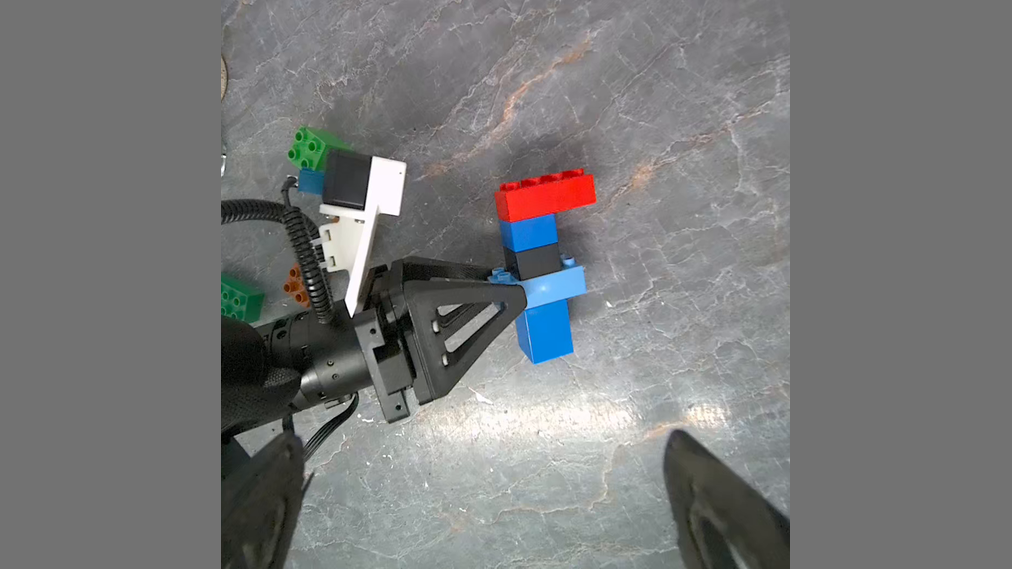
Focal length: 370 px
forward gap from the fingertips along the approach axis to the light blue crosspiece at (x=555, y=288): 152 mm.
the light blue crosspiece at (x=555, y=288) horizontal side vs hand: Right.
